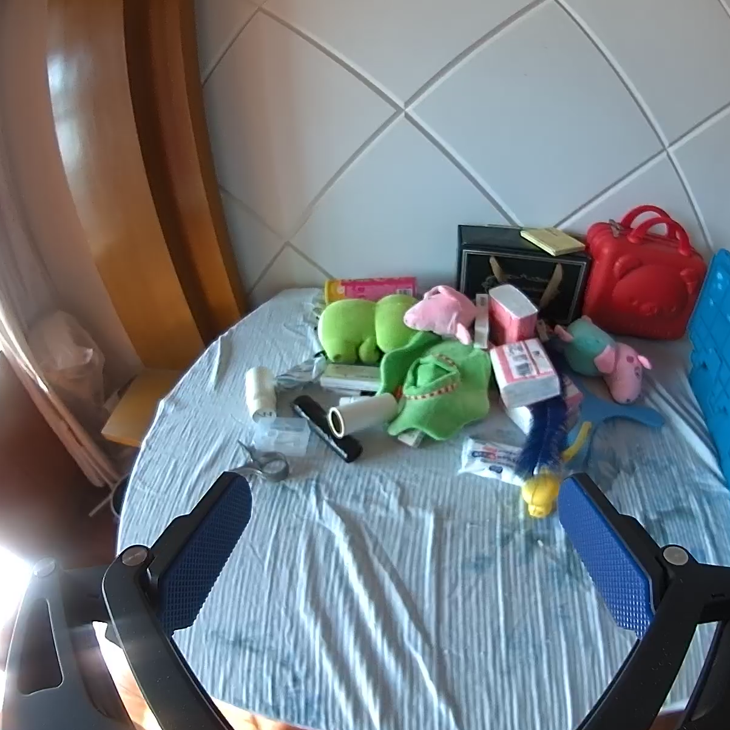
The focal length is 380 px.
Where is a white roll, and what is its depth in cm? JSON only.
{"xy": [363, 413], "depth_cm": 56.7}
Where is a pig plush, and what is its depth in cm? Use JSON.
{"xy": [610, 357], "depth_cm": 62.9}
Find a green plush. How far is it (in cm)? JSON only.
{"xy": [355, 327], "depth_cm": 68.4}
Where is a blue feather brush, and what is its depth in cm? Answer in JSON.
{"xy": [544, 434], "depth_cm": 51.4}
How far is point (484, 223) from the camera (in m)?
0.80
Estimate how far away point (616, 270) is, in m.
0.66
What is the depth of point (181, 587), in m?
0.07
